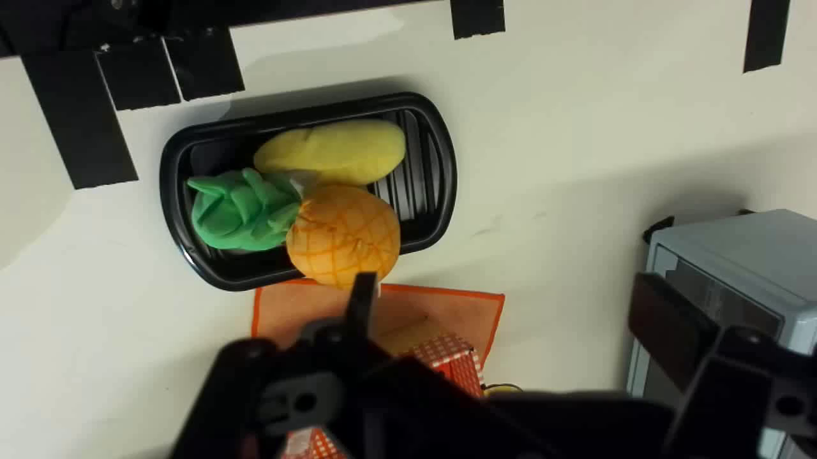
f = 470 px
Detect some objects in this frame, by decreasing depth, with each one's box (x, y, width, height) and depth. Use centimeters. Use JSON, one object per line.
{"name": "orange cloth", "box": [251, 279, 253, 84], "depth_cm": 53.1}
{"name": "red checkered box", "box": [283, 333, 200, 126], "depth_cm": 47.0}
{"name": "black tray", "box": [160, 93, 296, 198], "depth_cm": 46.5}
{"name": "gray toaster oven", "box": [627, 210, 190, 249], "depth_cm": 45.2}
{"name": "yellow plush toy", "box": [254, 119, 152, 67], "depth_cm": 38.7}
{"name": "orange pineapple plush toy", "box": [286, 186, 114, 103], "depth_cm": 35.5}

